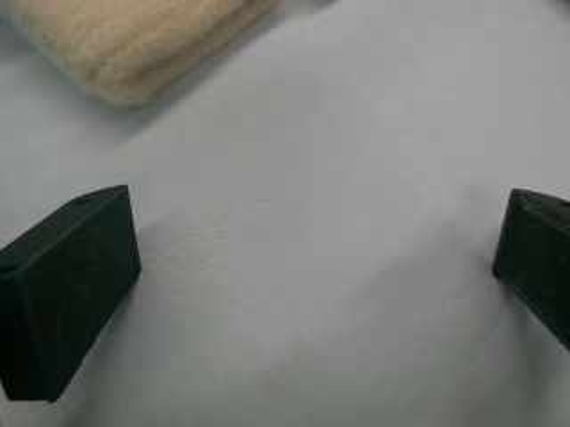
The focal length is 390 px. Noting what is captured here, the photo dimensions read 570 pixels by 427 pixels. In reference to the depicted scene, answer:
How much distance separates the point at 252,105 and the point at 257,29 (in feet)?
0.108

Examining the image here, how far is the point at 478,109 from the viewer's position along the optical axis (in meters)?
0.121

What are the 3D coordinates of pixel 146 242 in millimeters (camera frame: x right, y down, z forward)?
(-36, 8, 102)

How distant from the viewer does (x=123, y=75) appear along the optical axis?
0.104 metres

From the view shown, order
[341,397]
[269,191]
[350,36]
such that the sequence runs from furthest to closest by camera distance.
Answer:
1. [350,36]
2. [269,191]
3. [341,397]

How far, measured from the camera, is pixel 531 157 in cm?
11.4

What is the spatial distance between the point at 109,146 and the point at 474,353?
0.370ft

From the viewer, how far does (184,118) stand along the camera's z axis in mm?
118

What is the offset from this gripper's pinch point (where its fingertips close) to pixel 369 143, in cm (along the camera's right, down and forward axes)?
(1.3, -2.3, 0.4)

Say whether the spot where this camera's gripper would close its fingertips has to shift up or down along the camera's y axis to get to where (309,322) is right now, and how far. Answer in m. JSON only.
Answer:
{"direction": "down", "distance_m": 0.025}

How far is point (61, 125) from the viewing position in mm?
117

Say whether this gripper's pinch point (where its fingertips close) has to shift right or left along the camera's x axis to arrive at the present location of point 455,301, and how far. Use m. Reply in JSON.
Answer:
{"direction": "right", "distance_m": 0.031}

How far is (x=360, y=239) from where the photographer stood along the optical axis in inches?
4.04

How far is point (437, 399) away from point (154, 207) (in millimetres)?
85

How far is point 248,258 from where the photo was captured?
3.94 inches

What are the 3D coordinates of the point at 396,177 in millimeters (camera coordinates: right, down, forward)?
(32, -10, 111)

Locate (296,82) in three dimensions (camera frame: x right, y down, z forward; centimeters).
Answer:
(0.4, -4.2, 12.4)

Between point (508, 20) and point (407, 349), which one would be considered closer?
point (407, 349)

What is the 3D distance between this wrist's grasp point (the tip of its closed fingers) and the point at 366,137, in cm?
2.8

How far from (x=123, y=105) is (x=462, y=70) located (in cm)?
10.8

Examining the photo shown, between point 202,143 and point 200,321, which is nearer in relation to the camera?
point 200,321

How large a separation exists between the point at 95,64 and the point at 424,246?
9.9 cm

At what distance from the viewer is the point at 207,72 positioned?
126mm

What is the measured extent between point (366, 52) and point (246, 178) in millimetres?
62

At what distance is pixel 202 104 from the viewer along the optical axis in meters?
0.120

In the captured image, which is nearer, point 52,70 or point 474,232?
point 474,232

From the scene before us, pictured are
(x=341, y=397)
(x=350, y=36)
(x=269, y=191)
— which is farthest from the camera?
(x=350, y=36)
